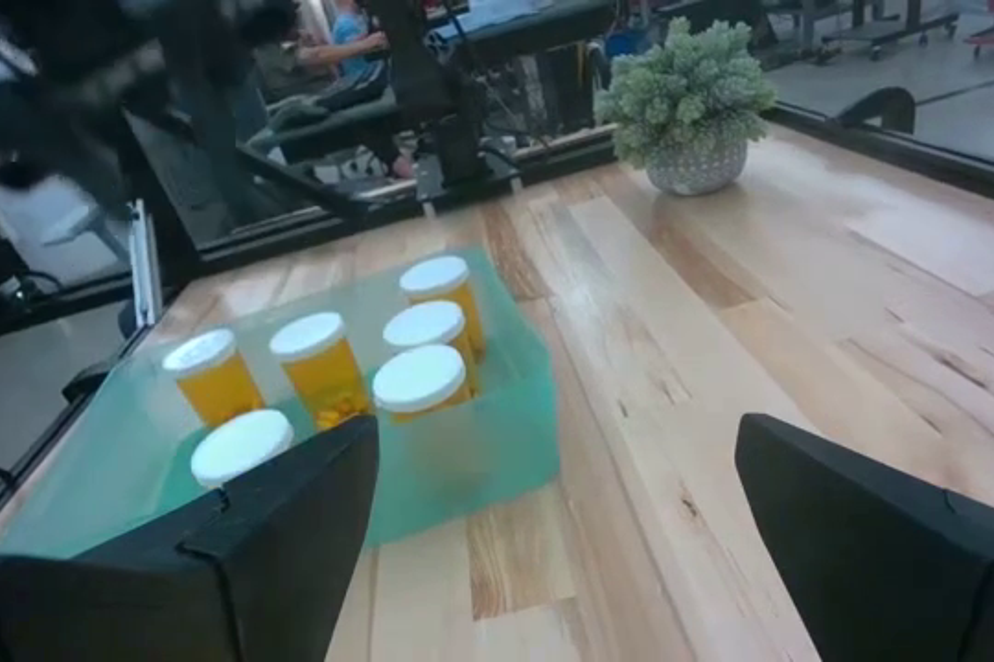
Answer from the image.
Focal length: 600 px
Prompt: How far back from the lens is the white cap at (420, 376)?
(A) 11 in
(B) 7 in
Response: A

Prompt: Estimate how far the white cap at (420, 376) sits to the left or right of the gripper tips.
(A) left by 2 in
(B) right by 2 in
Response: A

